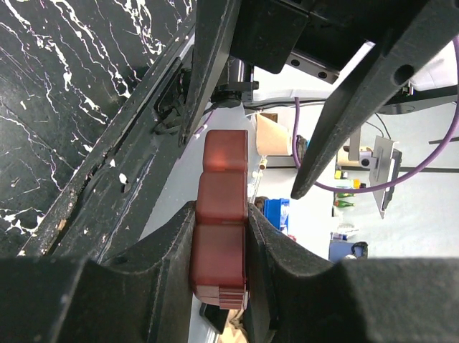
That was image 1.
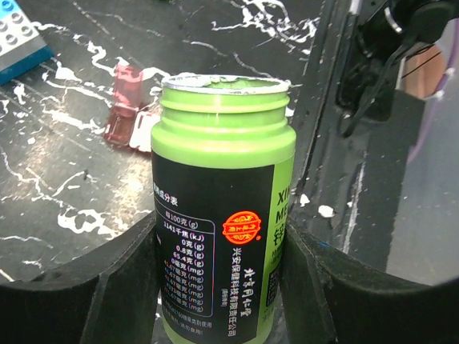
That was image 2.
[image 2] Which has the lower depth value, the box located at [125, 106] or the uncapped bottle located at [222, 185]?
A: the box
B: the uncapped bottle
B
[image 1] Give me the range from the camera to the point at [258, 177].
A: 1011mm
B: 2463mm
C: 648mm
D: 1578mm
A
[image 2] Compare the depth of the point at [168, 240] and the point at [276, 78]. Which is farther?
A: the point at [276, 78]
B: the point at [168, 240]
A
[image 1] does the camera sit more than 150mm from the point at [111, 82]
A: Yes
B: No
A
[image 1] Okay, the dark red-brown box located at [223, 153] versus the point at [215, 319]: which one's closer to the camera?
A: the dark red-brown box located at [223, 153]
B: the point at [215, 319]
A
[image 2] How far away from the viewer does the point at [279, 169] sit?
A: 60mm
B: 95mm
B
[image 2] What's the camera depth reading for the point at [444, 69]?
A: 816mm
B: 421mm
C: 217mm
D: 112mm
B
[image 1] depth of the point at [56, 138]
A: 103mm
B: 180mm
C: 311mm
C
